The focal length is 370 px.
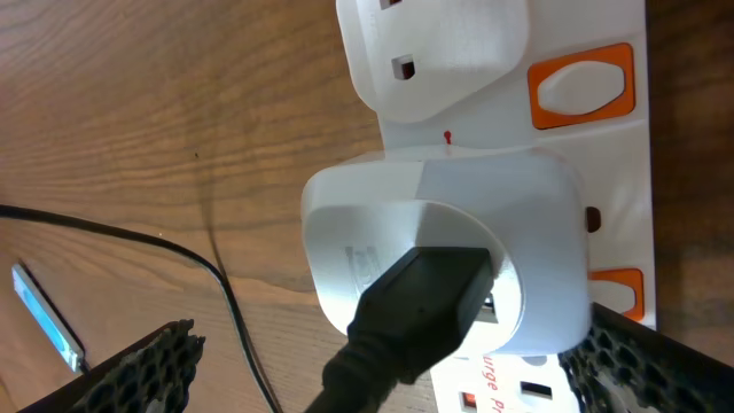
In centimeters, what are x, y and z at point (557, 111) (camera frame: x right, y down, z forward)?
(4.5, -2.1, 8.6)

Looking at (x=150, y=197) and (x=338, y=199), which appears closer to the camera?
(x=338, y=199)

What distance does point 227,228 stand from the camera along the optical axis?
0.212 metres

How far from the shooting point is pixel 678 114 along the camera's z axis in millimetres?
93

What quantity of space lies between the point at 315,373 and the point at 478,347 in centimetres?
15.9

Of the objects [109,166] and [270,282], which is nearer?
[270,282]

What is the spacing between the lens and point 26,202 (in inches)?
14.85

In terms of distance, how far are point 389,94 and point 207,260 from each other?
18.0 centimetres

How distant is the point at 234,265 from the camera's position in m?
0.220

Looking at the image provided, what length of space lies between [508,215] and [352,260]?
37 mm

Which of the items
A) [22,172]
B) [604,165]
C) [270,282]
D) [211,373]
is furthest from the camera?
[22,172]

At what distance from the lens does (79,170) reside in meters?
0.288

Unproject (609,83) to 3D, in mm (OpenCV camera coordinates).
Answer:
(54, -27, 81)

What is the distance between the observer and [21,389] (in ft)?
2.532

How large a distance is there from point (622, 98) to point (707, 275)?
0.060 metres

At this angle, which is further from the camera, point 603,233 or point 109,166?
point 109,166

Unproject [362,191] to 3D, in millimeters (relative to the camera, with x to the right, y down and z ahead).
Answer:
(0, -3, 83)

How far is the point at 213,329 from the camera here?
257 mm

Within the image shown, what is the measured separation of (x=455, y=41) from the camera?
89 millimetres

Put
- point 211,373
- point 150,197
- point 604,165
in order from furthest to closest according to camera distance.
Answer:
point 211,373, point 150,197, point 604,165

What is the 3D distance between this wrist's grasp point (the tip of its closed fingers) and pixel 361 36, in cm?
8.1

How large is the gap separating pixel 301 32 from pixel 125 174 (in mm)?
182

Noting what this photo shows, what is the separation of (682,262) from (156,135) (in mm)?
247

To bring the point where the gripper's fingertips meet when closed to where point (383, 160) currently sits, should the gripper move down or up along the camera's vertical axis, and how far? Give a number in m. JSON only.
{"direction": "up", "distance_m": 0.045}

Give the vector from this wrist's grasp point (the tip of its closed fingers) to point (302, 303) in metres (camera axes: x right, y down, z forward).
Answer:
(-0.033, 0.018, 0.104)

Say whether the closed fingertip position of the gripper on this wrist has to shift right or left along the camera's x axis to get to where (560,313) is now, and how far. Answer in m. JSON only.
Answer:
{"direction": "right", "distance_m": 0.037}

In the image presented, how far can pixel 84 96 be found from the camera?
0.814 ft
